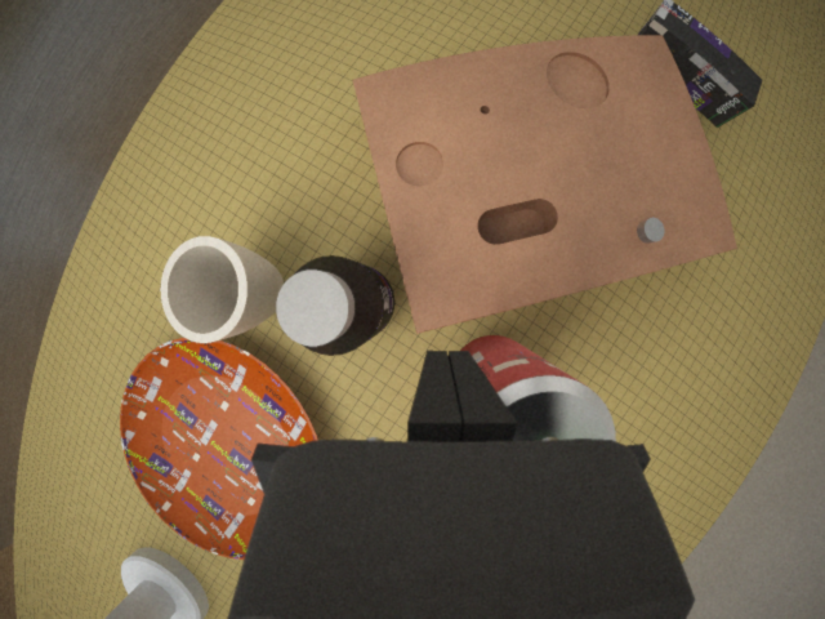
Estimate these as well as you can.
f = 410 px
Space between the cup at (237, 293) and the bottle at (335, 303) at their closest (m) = 0.02 m
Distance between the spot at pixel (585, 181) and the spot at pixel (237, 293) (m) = 0.22 m
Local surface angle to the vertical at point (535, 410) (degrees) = 90 deg
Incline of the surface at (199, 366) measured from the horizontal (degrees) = 27 deg
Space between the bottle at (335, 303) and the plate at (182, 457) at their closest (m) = 0.04 m
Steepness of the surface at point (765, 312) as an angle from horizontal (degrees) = 0 deg
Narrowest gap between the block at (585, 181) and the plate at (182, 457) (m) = 0.09 m
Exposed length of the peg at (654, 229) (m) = 0.01 m
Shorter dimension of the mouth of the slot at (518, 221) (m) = 0.02 m
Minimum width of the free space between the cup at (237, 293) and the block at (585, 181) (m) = 0.07 m
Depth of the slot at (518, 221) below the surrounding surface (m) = 0.03 m
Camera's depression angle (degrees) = 86 deg
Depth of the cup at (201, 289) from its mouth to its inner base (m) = 0.06 m
